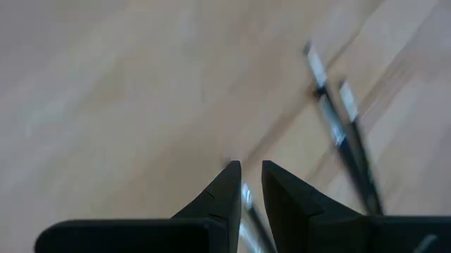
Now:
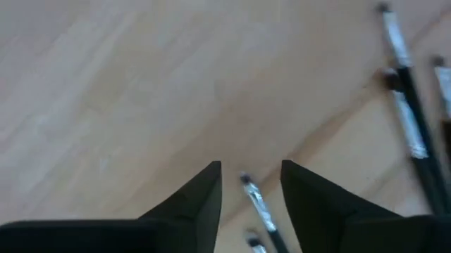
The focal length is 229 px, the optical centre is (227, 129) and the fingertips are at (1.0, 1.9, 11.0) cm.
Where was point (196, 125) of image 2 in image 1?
[183, 122]
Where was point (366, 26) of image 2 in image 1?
[294, 63]
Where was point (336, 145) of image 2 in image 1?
[287, 138]
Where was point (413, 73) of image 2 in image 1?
[329, 91]
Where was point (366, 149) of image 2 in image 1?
[307, 141]
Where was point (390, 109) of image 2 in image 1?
[317, 113]
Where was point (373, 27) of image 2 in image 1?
[300, 64]
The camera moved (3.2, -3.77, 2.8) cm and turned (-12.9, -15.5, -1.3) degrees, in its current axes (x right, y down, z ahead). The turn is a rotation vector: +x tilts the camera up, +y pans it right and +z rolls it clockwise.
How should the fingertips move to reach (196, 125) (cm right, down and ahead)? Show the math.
Match in image 1: (183, 122)
Lens distortion: small
With the camera's turn undone = (183, 122) rotated by (12.9, 15.5, 1.3) degrees = (246, 69)
Parallax in y = 69 − 125 = -56 px
Pixels from centre = 69 − 129 = -60 px
Depth = (focal length × move down − pixels from centre × move ahead) / parallax = (229 × (-3.77) − (-60) × 2.8) / (-56) = (-863.33 − (-168)) / (-56) = -695.33 / (-56) = 12.4 cm
Right of the camera = (x − centre x) × depth / focal length = (196 − 227) × 12.4 / 229 = -1.7 cm
Down from the camera = (y − centre y) × depth / focal length = (125 − 129) × 12.4 / 229 = -0.2 cm
From the fingertips = (right, down, depth) − fingertips = (-1.7, -0.2, 12.4) − (1.0, 1.9, 11.0) = (-2.7, -2.1, 1.4) cm
Would closing now pinch that exact spot? no
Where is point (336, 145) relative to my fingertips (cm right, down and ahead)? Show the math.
Match in image 1: (287, 138)
Lens distortion: small
With the camera's turn undone = (287, 138) rotated by (12.9, 15.5, 1.3) degrees = (363, 86)
Parallax in y = 86 − 145 = -59 px
Pixels from centre = 86 − 129 = -43 px
Depth = (focal length × move down − pixels from centre × move ahead) / parallax = (229 × (-3.77) − (-43) × 2.8) / (-59) = (-863.33 − (-120.4)) / (-59) = -742.93 / (-59) = 12.6 cm
Right of the camera = (x − centre x) × depth / focal length = (336 − 227) × 12.6 / 229 = 6.0 cm
Down from the camera = (y − centre y) × depth / focal length = (145 − 129) × 12.6 / 229 = 0.9 cm
From the fingertips = (right, down, depth) − fingertips = (6.0, 0.9, 12.6) − (1.0, 1.9, 11.0) = (5.0, -1.0, 1.6) cm
Would closing now pinch that exact spot? no
